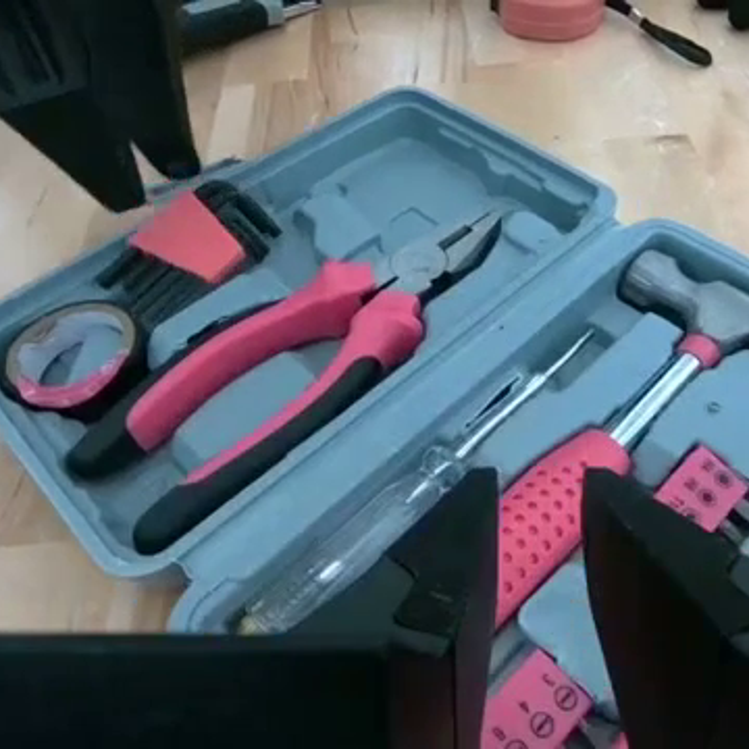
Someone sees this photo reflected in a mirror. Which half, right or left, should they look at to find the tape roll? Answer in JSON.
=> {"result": "right"}
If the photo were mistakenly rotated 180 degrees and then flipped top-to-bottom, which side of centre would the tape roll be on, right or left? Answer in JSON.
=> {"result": "right"}
